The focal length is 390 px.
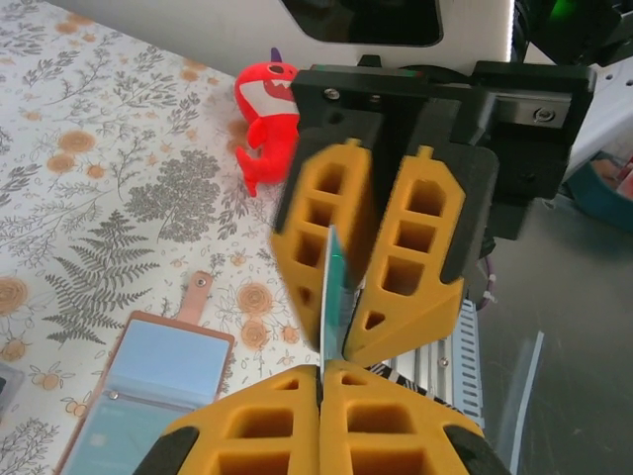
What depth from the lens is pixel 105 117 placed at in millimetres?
524

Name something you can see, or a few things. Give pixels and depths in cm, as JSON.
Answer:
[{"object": "card", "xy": [331, 298], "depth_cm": 10.9}]

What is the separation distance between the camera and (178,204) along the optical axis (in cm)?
47.6

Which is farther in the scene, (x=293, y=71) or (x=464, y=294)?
(x=293, y=71)

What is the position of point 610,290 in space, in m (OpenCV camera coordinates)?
(0.481, 0.085, 0.621)

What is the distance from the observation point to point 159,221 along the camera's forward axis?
455 mm

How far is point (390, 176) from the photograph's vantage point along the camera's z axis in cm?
15.1

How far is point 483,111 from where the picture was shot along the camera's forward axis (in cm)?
11.3

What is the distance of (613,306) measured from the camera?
1.975ft

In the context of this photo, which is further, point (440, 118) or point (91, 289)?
point (91, 289)

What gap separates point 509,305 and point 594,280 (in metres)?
0.201

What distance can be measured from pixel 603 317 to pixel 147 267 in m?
0.643

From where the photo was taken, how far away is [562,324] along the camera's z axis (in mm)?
547

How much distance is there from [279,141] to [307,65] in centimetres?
27.7

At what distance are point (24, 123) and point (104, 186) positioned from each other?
140 millimetres

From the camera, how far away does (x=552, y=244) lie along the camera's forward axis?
0.647m

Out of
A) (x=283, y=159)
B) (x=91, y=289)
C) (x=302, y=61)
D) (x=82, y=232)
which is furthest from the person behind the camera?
(x=302, y=61)

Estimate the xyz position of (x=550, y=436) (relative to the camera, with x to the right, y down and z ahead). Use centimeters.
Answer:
(27.2, 22.7, 44.0)
